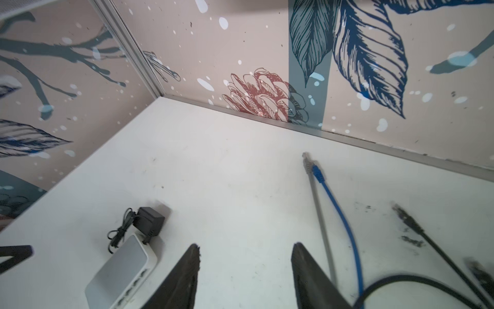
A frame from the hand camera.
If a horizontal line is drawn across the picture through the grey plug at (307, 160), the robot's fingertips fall below it.
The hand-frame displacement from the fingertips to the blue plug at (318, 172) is 14.1 cm to the right, 9.5 cm down and 21.6 cm forward.
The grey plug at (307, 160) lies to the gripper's right.
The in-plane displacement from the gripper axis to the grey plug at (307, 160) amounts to 12.9 cm to the right and 8.8 cm down.
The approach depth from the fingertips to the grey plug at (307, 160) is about 24.9 cm.
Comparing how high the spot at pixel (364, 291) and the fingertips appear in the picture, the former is lower.
